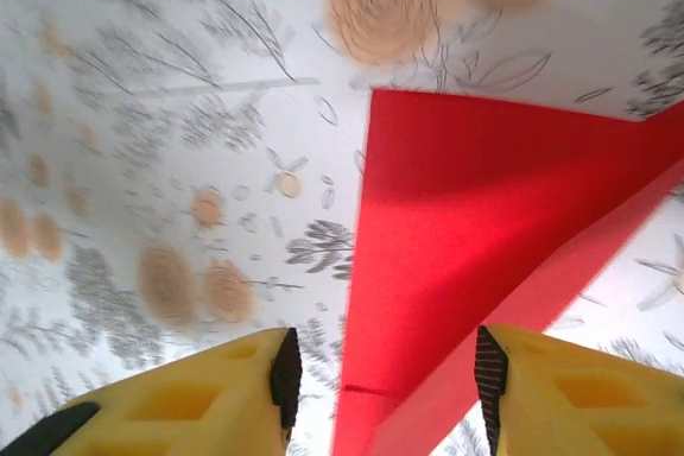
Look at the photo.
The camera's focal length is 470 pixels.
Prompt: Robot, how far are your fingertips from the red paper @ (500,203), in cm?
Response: The fingertips are 6.0 cm from the red paper @ (500,203).

